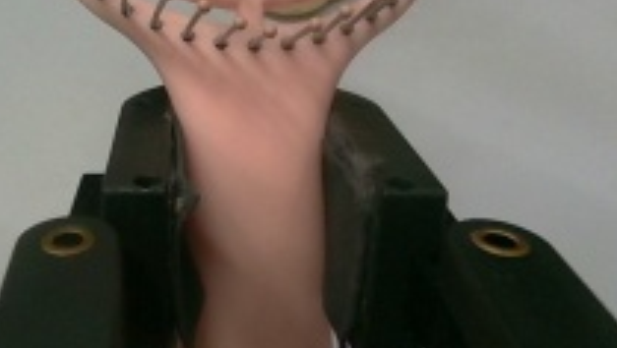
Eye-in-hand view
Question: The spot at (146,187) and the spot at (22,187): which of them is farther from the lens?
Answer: the spot at (22,187)

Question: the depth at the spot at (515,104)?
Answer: 30.2 centimetres

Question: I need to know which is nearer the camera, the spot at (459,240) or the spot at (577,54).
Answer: the spot at (459,240)

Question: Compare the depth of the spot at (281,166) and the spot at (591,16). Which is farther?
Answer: the spot at (591,16)

